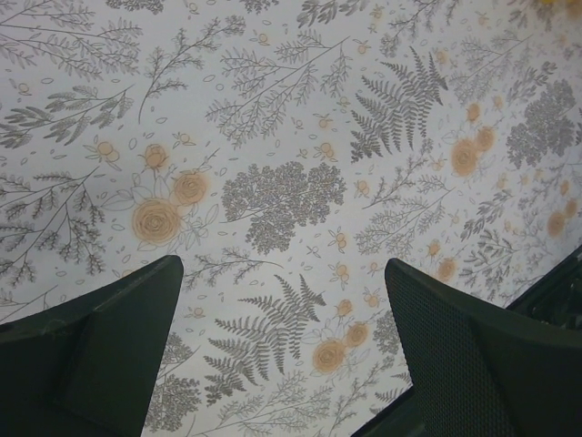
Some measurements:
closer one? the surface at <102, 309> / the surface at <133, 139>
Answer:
the surface at <102, 309>
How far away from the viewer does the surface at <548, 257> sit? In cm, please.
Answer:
approximately 53.3 centimeters
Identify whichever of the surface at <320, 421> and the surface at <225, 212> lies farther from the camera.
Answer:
the surface at <320, 421>
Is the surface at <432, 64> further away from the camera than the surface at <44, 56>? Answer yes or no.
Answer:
yes
